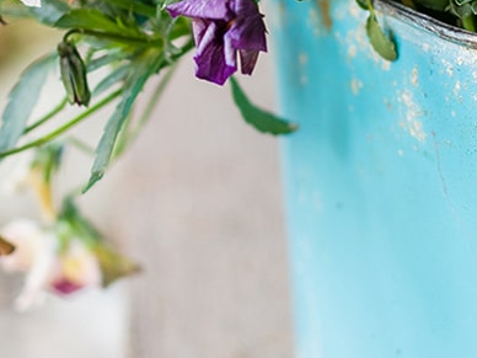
Give me the depth of the green leaf at (122,116). Give it in mm. Leave out the unit. 567
Length of the green leaf at (122,116)? Give it in mm. Leave out the unit. 50
Estimate depth: the green stem at (52,133). Give it in mm. Leave out the unit. 608
